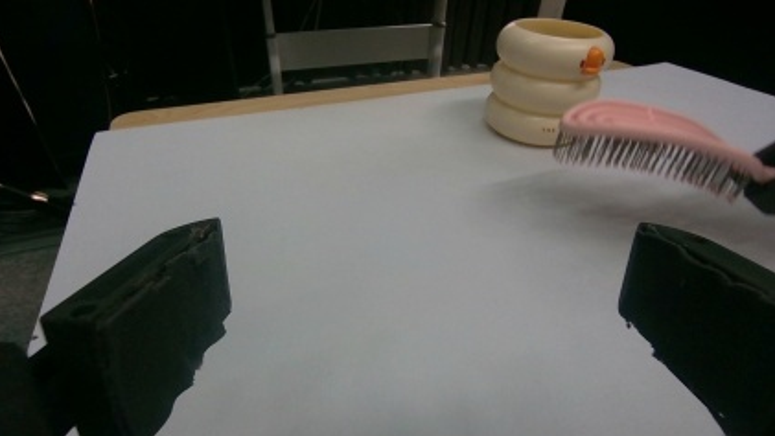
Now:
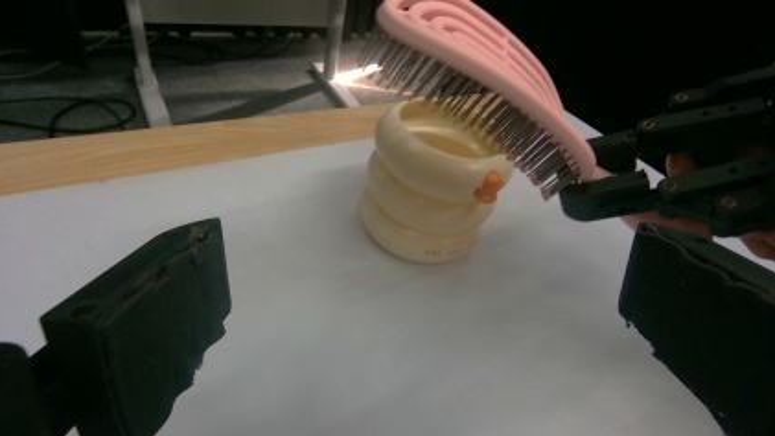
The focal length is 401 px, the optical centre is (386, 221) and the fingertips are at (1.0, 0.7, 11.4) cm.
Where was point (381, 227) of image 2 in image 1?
[503, 118]
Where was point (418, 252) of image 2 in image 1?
[536, 131]
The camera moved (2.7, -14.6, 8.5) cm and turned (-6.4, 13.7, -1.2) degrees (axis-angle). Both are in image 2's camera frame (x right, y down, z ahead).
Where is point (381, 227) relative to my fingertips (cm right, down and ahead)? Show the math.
Match in image 1: (503, 118)
Lens distortion: small
Corrected for the turn = (503, 118) rotated by (6.4, -13.7, 1.2) degrees = (409, 75)
Disparity in y = 75 - 227 = -152 px
Pixels from centre = 75 - 221 = -146 px
Depth = (focal length × move down - pixels from centre × move ahead) / disparity = (401 × (-14.6) - (-146) × 8.5) / (-152) = (-5854.6 - (-1241)) / (-152) = -4613.6 / (-152) = 30.4 cm
Right of the camera = (x - centre x) × depth / focal length = (381 - 386) × 30.4 / 401 = -0.4 cm
Down from the camera = (y - centre y) × depth / focal length = (227 - 221) × 30.4 / 401 = 0.5 cm
From the fingertips = (right, down, depth) - fingertips = (-0.4, 0.5, 30.4) - (1.0, 0.7, 11.4) = (-1.4, -0.2, 19.0) cm
Would the fingertips close on that exact spot? no
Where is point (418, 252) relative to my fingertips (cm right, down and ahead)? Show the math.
Match in image 1: (536, 131)
Lens distortion: small
Corrected for the turn = (536, 131) rotated by (6.4, -13.7, 1.2) degrees = (439, 91)
Disparity in y = 91 - 252 = -161 px
Pixels from centre = 91 - 221 = -130 px
Depth = (focal length × move down - pixels from centre × move ahead) / disparity = (401 × (-14.6) - (-130) × 8.5) / (-161) = (-5854.6 - (-1105)) / (-161) = -4749.6 / (-161) = 29.5 cm
Right of the camera = (x - centre x) × depth / focal length = (418 - 386) × 29.5 / 401 = 2.4 cm
Down from the camera = (y - centre y) × depth / focal length = (252 - 221) × 29.5 / 401 = 2.3 cm
From the fingertips = (right, down, depth) - fingertips = (2.4, 2.3, 29.5) - (1.0, 0.7, 11.4) = (1.4, 1.6, 18.1) cm
Would the fingertips close on that exact spot? no
